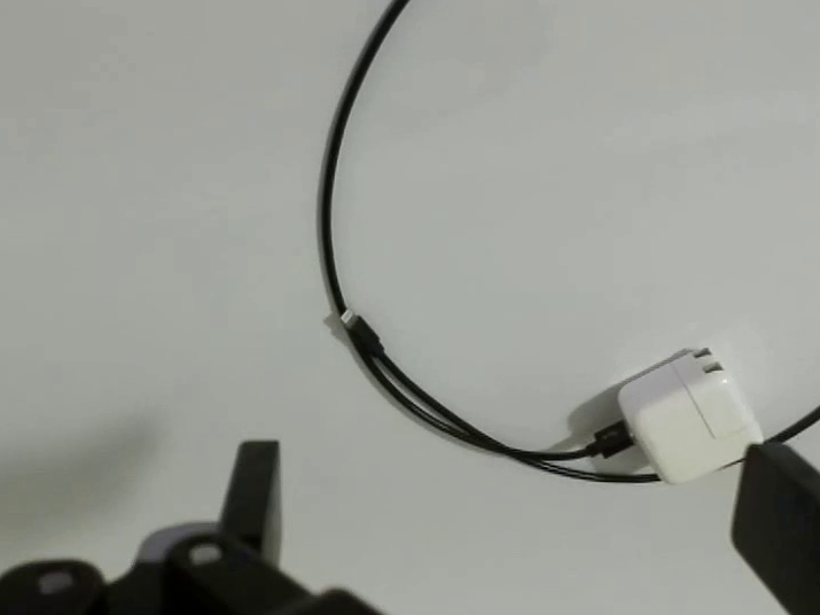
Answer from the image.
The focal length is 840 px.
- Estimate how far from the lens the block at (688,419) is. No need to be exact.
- Estimated at 14in.
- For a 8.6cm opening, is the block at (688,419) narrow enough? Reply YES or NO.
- YES
